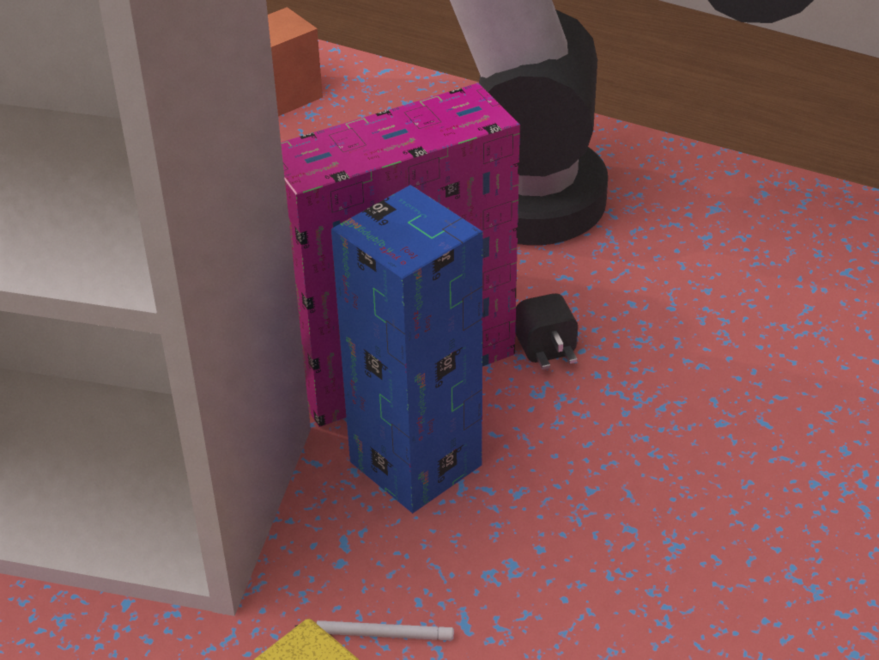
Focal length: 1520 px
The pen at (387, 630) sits 38.8 inches from the camera.
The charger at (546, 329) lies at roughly 45.7 inches from the camera.
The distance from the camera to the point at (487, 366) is 46.5 inches.
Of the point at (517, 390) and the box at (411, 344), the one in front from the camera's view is the box at (411, 344).
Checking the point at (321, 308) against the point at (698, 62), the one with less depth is the point at (321, 308).
